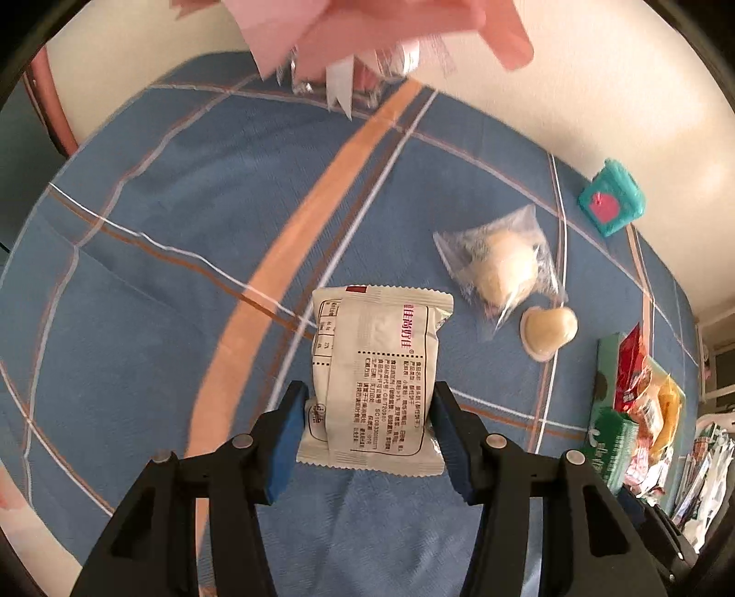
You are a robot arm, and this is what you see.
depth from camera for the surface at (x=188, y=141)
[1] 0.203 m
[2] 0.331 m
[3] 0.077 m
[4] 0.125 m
[1]
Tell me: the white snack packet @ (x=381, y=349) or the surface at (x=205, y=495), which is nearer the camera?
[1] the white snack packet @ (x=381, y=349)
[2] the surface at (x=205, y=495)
[2]
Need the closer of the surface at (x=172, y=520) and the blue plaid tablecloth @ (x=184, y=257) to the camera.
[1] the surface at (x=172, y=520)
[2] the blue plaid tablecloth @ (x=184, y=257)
[1]
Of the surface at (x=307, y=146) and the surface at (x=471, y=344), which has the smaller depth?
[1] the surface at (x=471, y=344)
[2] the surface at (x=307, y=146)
[1]
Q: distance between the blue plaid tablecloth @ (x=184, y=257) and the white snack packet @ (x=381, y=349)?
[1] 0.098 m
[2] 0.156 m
[2]
